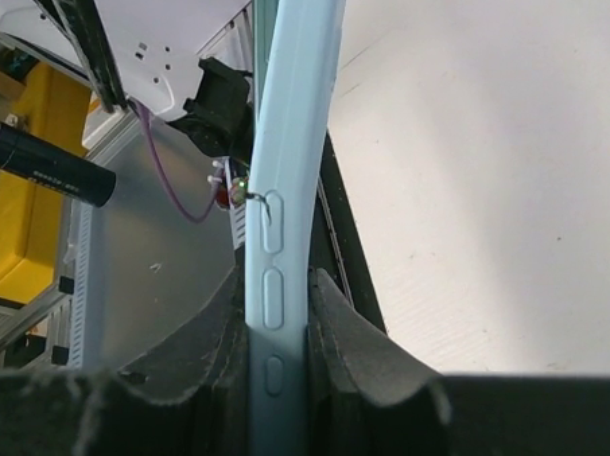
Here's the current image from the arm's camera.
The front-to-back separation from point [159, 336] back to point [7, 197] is 186.7 centimetres.
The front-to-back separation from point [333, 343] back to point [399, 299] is 36.5 centimetres.
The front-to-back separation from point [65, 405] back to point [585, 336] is 31.9 centimetres.
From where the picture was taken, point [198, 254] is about 66.5 centimetres away.
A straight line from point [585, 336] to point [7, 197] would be 274.6 centimetres long.
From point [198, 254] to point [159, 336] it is 11.5 centimetres.
